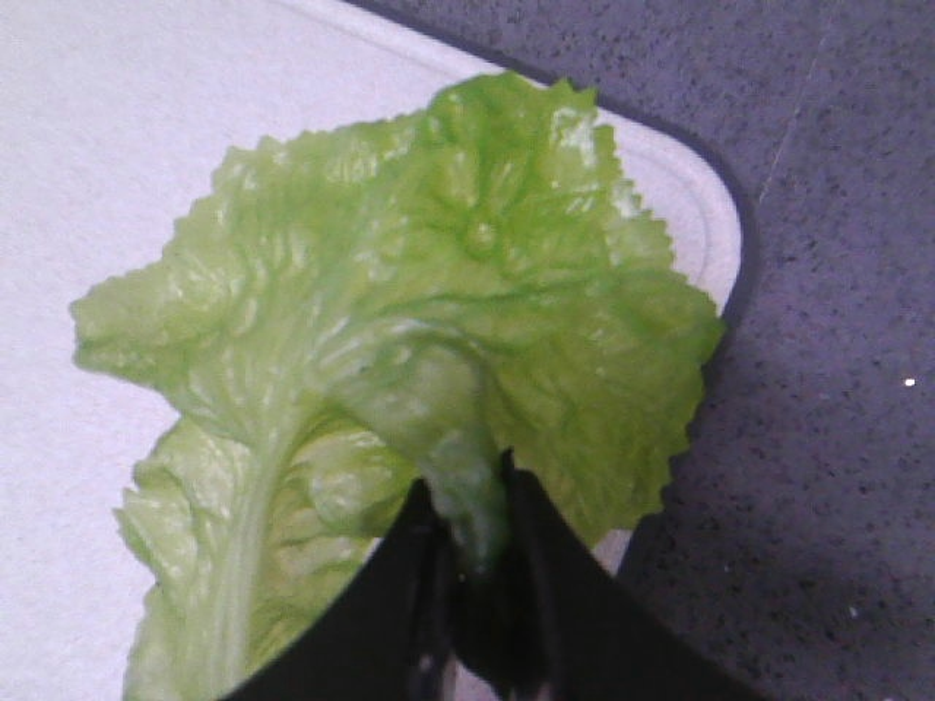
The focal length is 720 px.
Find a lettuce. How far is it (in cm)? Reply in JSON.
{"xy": [403, 298], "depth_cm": 13.0}
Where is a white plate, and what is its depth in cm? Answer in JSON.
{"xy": [127, 95], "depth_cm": 24.0}
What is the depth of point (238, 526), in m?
0.129
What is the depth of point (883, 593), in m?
0.202
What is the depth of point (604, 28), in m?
0.259
